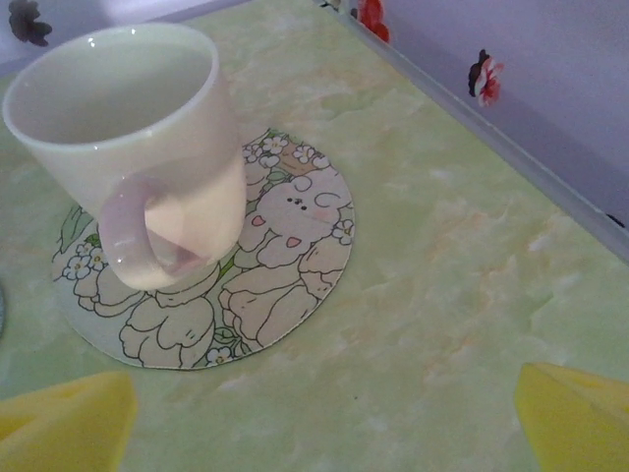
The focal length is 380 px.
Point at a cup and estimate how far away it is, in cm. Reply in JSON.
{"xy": [123, 112], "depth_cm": 18.2}
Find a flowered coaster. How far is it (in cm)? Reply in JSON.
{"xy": [237, 307], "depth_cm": 20.1}
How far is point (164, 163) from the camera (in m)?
0.136
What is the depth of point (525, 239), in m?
0.214
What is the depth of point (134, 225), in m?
0.123
